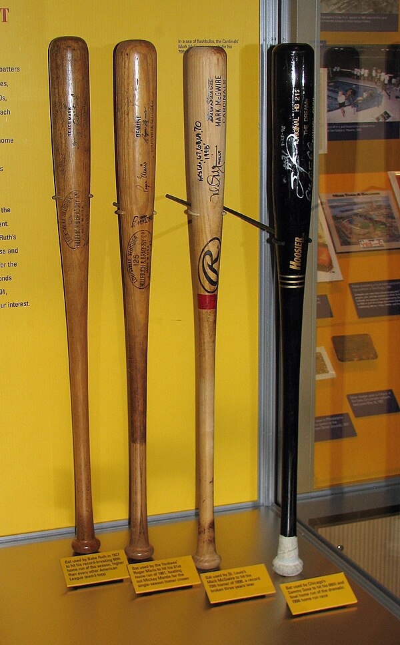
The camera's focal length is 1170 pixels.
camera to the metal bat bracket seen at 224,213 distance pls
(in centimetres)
194.2
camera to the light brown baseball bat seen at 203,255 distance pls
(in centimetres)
192.7
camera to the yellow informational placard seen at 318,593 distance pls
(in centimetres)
190.9
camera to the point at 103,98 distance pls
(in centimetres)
200.3
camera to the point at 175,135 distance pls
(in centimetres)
205.2
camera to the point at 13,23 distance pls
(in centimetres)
193.6
